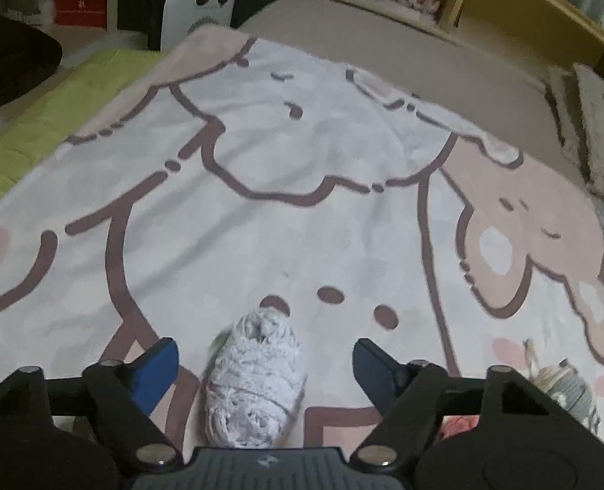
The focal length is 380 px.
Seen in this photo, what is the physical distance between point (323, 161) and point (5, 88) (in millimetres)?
827

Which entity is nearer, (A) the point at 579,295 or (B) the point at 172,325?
(B) the point at 172,325

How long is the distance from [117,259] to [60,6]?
1.376 metres

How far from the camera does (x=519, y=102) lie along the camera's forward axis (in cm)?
75.6

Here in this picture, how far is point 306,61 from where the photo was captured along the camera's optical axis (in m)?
0.486

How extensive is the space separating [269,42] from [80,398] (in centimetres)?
53.4

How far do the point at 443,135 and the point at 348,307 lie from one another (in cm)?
32.9

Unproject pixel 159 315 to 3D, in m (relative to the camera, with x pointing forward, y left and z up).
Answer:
(0.202, 0.082, -0.040)

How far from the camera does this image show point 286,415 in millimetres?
164

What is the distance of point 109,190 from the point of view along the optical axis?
249mm

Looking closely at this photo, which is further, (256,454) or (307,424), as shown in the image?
(307,424)

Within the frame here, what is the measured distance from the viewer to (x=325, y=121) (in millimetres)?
407

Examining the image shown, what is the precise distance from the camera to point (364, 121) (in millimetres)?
432

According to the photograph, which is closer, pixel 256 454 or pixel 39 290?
pixel 256 454

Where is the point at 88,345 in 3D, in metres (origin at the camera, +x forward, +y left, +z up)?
(0.172, 0.113, -0.053)

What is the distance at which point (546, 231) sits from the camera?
41.5cm

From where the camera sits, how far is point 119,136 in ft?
0.959

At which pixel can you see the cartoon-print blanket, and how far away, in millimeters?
(268, 202), 296 millimeters
